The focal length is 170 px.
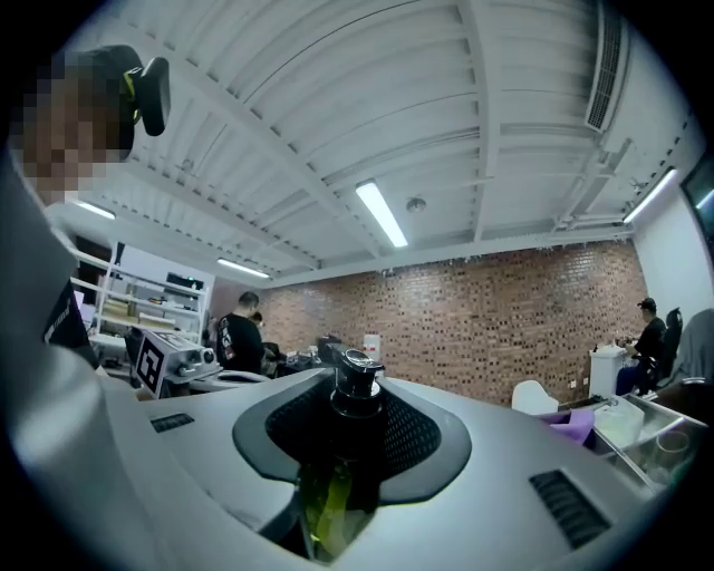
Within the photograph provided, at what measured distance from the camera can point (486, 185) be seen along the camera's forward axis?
1627 millimetres

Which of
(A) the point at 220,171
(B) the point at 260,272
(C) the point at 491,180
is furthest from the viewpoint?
(B) the point at 260,272

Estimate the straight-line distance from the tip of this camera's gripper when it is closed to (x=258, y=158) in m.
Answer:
2.819

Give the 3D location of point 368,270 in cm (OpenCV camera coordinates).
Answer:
(44.9, -51.3, 407.8)

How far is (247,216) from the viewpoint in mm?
2965

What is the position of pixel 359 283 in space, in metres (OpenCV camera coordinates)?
(0.231, -0.185, 4.120)

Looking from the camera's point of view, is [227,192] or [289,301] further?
[289,301]

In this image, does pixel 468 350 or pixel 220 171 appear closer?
pixel 220 171

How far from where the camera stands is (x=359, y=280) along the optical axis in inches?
163.25

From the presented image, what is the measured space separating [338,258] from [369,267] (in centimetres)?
109.5

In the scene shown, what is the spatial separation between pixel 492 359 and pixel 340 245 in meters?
4.033

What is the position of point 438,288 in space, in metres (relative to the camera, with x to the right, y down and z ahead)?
(1.772, -0.061, 3.130)

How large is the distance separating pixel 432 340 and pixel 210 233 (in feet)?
18.659

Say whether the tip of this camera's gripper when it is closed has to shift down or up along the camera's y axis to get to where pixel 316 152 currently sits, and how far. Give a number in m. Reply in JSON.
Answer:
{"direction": "up", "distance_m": 1.799}

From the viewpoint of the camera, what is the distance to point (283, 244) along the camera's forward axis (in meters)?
3.979

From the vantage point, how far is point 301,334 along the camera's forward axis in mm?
4716

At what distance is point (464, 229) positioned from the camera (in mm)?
2961

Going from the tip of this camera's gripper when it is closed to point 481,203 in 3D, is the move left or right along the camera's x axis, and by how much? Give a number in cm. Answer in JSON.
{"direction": "right", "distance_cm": 195.4}

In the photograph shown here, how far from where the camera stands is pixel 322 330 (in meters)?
4.350

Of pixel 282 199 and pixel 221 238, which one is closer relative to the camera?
pixel 282 199

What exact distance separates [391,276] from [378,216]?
1835 millimetres

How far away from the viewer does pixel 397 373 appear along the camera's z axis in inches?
122.84

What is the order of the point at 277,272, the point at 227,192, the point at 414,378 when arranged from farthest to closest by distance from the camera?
1. the point at 277,272
2. the point at 414,378
3. the point at 227,192

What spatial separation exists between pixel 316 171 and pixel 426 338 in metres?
3.385

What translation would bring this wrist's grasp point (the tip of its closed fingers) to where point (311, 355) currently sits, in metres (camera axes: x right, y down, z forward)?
(-0.404, 0.630, 1.603)

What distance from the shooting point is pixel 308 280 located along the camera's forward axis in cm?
500.0

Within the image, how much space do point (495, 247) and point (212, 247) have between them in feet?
23.371
